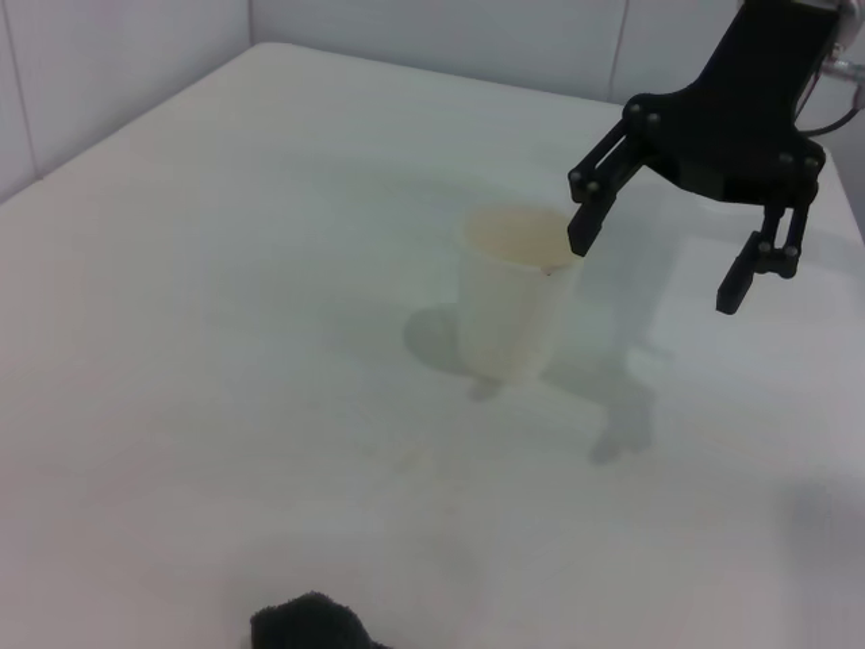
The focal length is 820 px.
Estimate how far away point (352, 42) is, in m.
0.87
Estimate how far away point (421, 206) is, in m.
0.61
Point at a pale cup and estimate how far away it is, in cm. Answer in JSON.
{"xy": [516, 300], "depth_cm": 41.5}
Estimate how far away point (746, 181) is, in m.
0.34
